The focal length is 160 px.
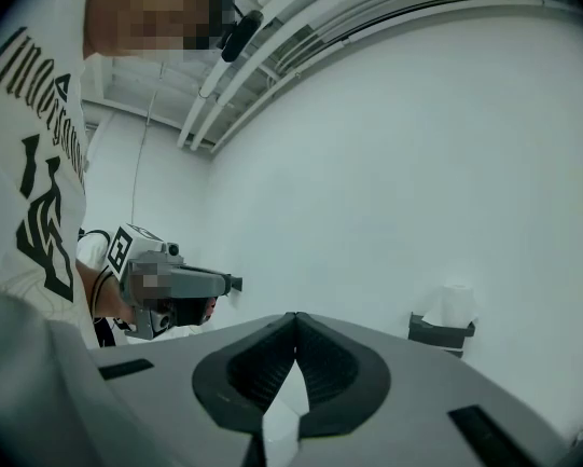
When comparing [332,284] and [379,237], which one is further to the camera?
[332,284]

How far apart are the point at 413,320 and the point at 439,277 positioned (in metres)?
0.141

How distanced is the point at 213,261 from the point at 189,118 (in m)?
1.492

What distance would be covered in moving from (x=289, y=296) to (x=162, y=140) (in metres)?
2.427

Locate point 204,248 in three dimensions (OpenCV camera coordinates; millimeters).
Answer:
(-961, 167, 1669)

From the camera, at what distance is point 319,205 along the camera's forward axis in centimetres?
68.8

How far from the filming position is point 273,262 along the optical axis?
2.765 ft

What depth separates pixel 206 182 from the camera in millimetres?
2020

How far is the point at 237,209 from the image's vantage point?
1.219m

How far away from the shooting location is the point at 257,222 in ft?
3.285

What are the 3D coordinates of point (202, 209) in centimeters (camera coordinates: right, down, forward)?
(-115.4, -30.4, 194.1)

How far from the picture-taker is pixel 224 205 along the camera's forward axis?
1420 millimetres

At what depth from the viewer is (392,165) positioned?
485 millimetres

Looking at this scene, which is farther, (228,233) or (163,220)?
(163,220)

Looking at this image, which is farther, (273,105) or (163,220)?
(163,220)

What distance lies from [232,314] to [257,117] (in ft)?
5.528

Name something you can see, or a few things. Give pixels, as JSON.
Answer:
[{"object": "roll", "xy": [449, 302]}]

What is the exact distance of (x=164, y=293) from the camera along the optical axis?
0.485 ft
